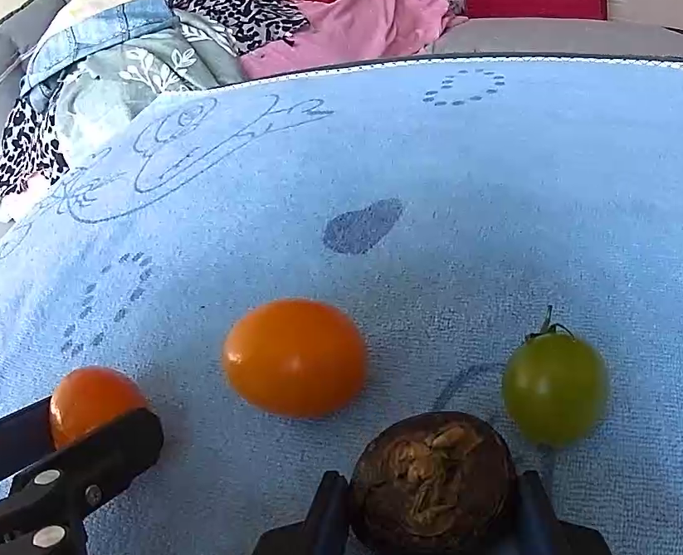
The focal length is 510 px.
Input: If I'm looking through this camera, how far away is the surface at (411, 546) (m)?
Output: 0.100 m
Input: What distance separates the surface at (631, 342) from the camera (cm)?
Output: 14.0 cm
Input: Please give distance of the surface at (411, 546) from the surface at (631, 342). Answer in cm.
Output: 9.5 cm
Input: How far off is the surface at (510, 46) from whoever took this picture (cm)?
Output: 154.9 cm
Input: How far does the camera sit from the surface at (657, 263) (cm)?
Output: 16.1 cm
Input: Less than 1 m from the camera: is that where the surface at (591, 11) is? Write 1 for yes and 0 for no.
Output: 0
